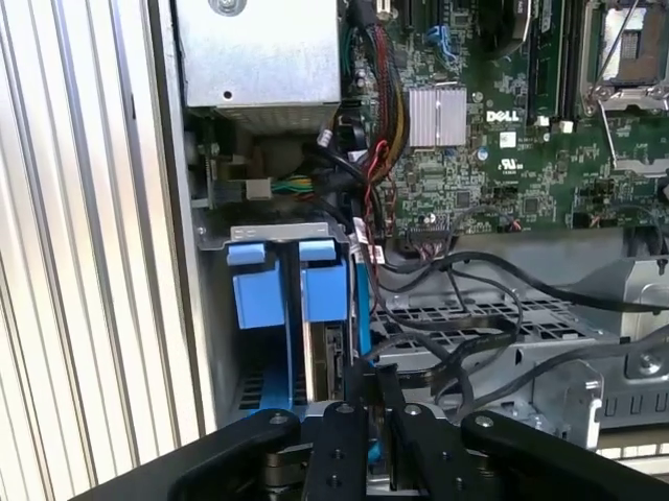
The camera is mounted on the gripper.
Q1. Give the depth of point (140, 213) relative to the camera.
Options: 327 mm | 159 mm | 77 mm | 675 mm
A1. 327 mm

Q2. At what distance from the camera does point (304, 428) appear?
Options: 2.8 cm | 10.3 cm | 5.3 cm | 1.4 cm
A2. 10.3 cm

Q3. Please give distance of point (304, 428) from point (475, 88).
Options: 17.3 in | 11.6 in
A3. 11.6 in

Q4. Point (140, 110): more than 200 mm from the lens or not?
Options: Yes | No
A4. Yes

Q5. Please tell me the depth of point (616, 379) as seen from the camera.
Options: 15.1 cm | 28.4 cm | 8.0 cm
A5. 28.4 cm

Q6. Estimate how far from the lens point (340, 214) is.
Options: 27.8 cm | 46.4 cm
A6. 27.8 cm

